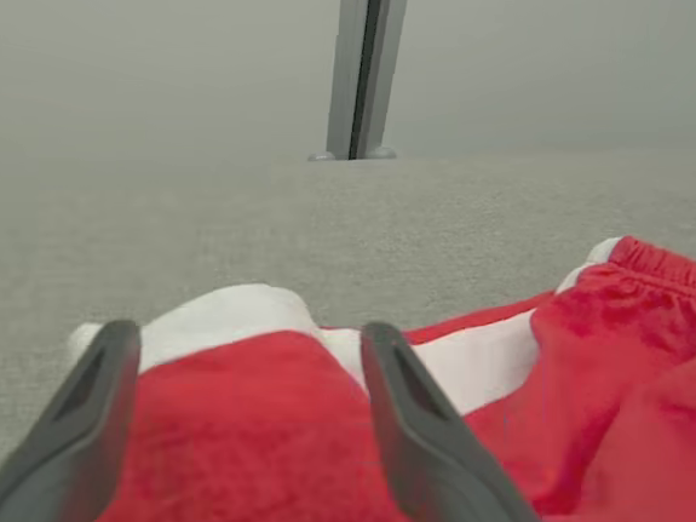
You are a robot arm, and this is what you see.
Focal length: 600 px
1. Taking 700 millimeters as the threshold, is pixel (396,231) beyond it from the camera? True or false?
false
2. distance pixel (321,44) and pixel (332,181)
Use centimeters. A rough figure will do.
about 33 centimeters
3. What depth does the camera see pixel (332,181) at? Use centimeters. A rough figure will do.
about 36 centimeters
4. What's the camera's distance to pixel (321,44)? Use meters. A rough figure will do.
about 0.64 meters
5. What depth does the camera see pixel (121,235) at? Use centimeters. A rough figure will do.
about 30 centimeters
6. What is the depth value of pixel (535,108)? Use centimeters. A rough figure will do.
about 75 centimeters
